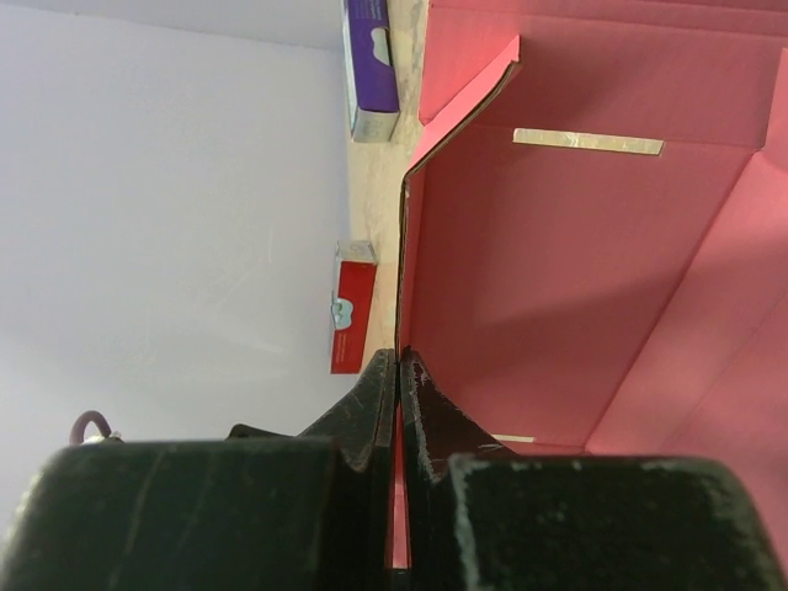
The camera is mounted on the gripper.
the purple carton z distance from camera = 0.451 m.
breadth of the box at column 353, row 283 = 0.046 m.
